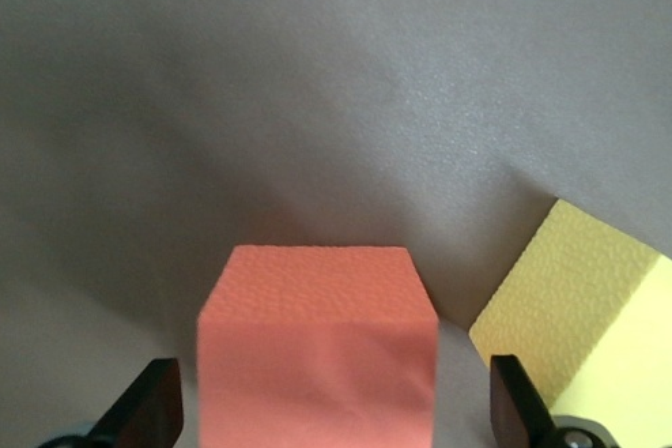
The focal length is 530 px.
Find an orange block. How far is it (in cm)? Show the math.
Pixel: (318, 337)
Edges: (199, 371), (434, 371)
Size in the image = 434 - 199 = 235 px
True size ≈ 5.6 cm
Distance from the camera = focal length * true size / size in the image = 530 * 5.6 / 235 = 12.6 cm
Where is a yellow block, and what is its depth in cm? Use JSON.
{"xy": [627, 341], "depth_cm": 13.2}
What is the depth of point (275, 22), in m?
0.165
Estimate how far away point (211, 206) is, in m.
0.174
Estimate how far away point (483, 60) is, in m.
0.173
